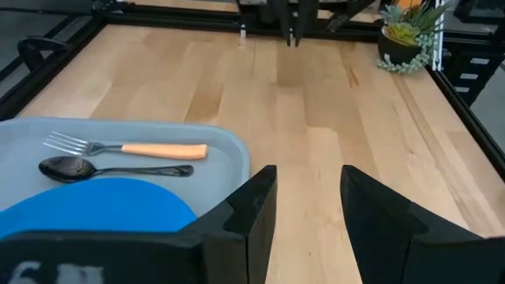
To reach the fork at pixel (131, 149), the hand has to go left.
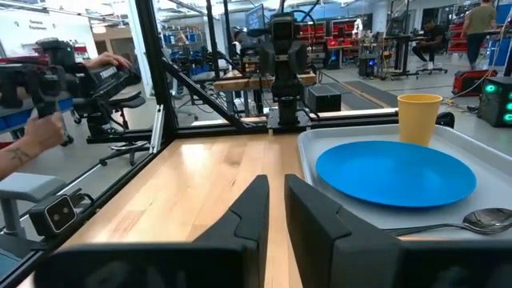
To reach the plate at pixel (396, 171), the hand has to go right.
